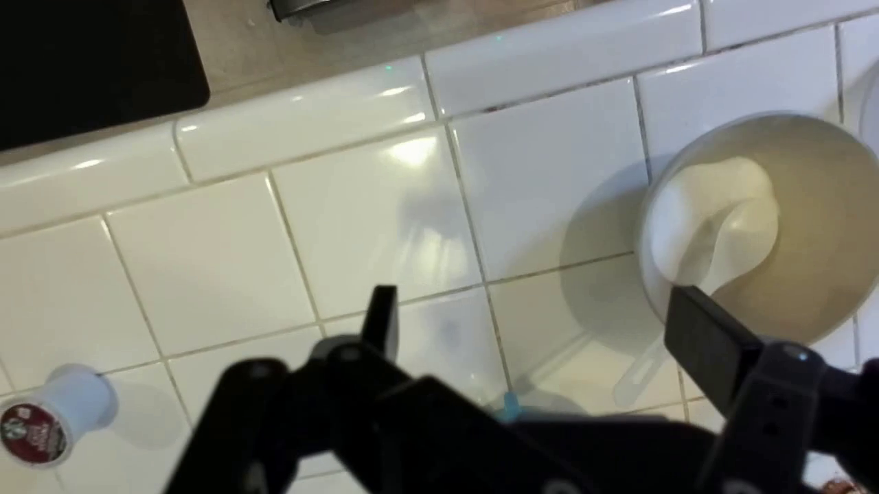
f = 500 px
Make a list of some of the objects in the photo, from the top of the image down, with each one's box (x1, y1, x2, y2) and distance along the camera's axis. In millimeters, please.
1. black flat panel: [0, 0, 209, 149], 1212 mm
2. beige bowl: [637, 114, 879, 344], 270 mm
3. white plastic spoon: [614, 197, 779, 407], 288 mm
4. white coffee pod: [0, 365, 117, 469], 311 mm

